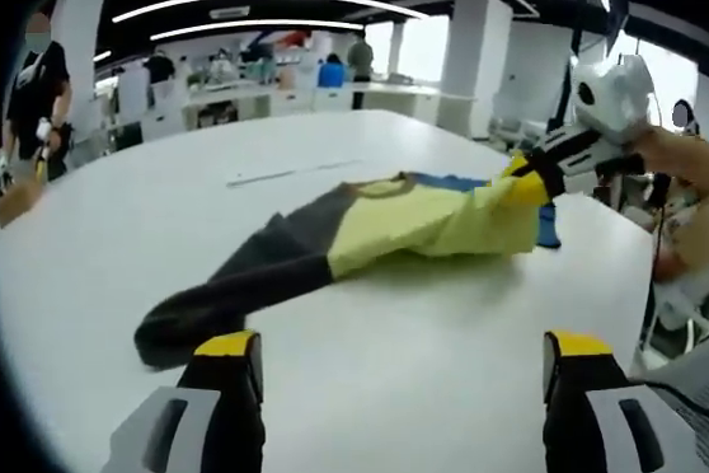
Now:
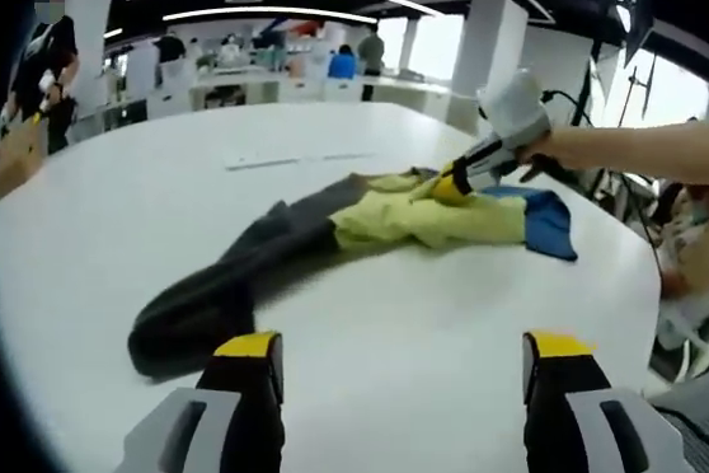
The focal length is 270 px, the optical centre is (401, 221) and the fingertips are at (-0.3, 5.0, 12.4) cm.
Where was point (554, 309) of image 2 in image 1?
[552, 303]
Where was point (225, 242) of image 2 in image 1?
[226, 255]
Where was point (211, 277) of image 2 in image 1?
[212, 287]
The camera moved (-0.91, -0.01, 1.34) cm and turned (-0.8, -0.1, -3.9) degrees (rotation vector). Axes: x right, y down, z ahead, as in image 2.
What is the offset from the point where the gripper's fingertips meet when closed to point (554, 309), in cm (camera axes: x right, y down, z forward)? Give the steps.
Same point in image 1: (552, 303)
Lens distortion: too large to triangulate
Depth by eye ≈ 23.9 cm
Right of the camera ≈ 16.1 cm
Down from the camera ≈ 9.2 cm
Offset = (right, down, depth) - fingertips = (16.1, 9.2, 23.9) - (-0.3, 5.0, 12.4) = (16.4, 4.2, 11.5) cm
Between the fingers? no
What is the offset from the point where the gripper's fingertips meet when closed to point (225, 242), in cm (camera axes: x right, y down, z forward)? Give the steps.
Same point in image 1: (226, 255)
Lens distortion: too large to triangulate
Depth by eye ≈ 23.7 cm
Right of the camera ≈ -18.2 cm
Down from the camera ≈ 2.1 cm
Offset = (right, down, depth) - fingertips = (-18.2, 2.1, 23.7) - (-0.3, 5.0, 12.4) = (-17.9, -2.9, 11.3) cm
Between the fingers? no
